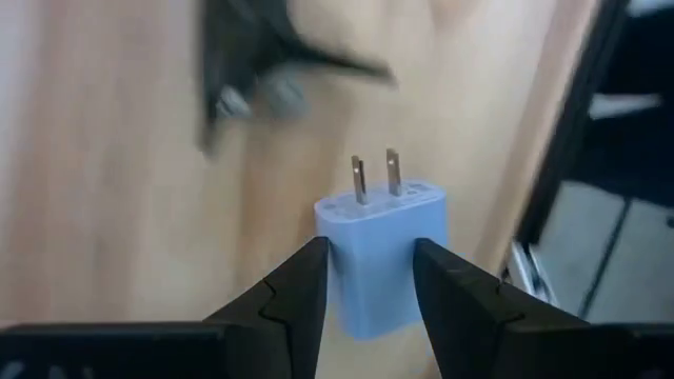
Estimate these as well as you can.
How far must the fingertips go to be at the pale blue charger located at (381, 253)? approx. 0.014 meters
